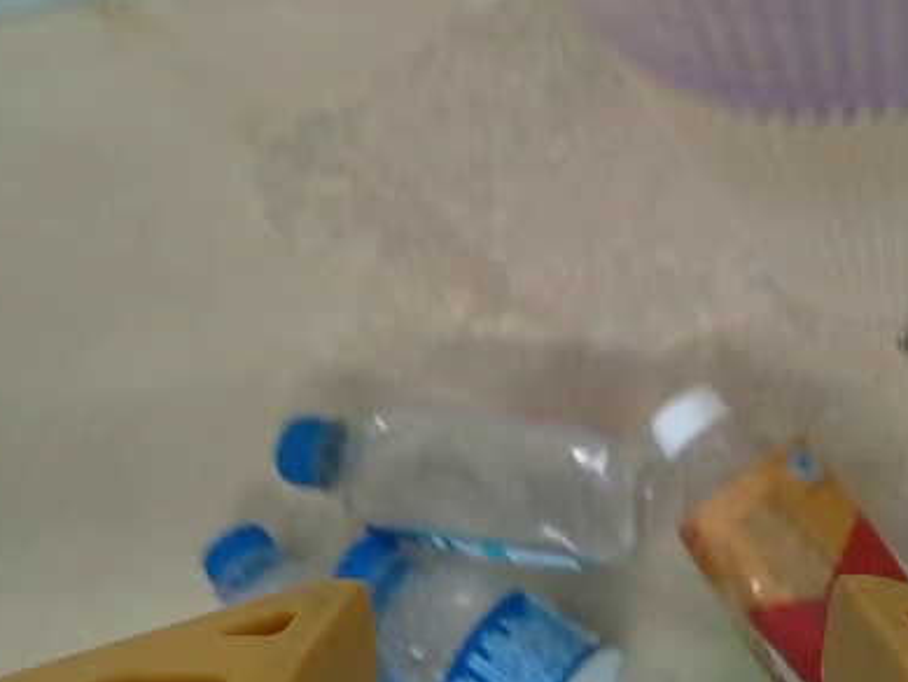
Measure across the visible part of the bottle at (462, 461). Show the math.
Physical span ≈ 5.4 cm
Edges: (447, 549), (471, 409)
Span in pixels = √((471 − 447)² + (549 − 409)²) = 142 px
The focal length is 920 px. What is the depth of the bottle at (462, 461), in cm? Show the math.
Distance = focal length × physical span / span in pixels = 920 × 5.4 / 142 = 35.0 cm
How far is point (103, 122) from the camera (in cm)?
55.3
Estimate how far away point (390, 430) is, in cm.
37.1
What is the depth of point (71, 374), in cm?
49.8
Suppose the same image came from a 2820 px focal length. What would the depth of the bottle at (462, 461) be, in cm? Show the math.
Distance = focal length × physical span / span in pixels = 2820 × 5.4 / 142 = 107.2 cm
